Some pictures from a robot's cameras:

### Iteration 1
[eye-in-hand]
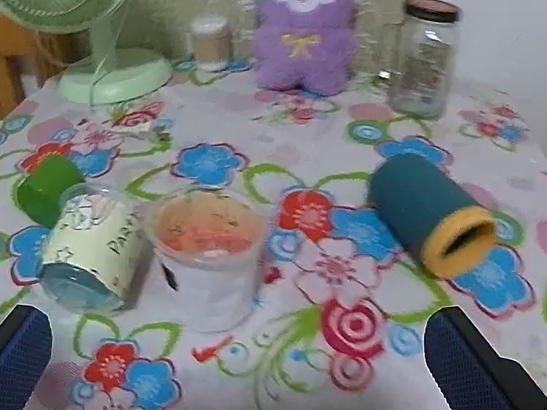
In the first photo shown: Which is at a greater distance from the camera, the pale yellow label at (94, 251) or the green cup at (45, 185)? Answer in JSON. {"result": "green cup"}

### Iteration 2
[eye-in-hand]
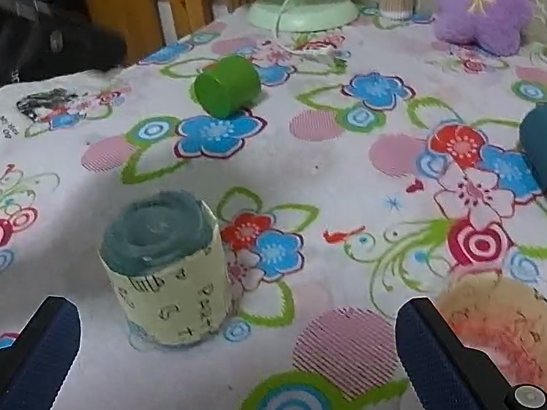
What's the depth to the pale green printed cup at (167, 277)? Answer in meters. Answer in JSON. {"result_m": 0.212}
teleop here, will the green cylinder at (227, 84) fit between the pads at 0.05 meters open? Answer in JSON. {"result": false}
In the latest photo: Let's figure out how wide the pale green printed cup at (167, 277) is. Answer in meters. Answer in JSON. {"result_m": 0.061}
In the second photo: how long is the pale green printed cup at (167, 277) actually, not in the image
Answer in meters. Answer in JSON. {"result_m": 0.087}
